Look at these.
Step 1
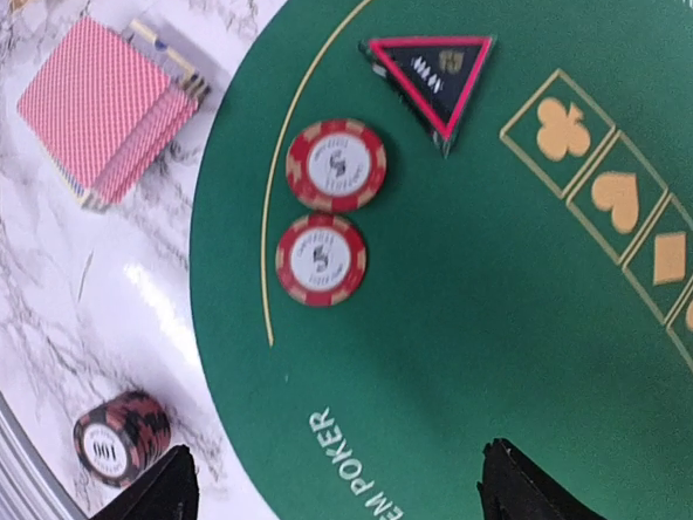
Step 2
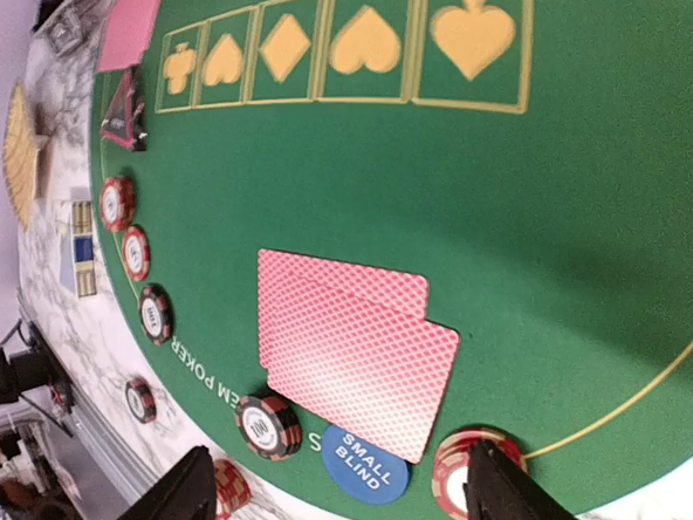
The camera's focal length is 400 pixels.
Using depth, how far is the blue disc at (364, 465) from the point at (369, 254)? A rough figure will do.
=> 0.10m
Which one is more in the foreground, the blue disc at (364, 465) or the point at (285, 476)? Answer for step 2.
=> The blue disc at (364, 465)
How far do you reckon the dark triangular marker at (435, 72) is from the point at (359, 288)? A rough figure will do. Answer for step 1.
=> 0.11m
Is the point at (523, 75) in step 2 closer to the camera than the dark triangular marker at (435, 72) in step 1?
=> Yes
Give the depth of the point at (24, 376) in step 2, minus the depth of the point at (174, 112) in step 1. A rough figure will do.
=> 0.29m
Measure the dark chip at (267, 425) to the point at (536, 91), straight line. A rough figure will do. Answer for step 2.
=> 0.20m
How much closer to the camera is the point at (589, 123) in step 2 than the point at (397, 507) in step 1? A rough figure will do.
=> 0.06m
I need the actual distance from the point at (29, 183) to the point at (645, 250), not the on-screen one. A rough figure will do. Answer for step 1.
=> 0.36m
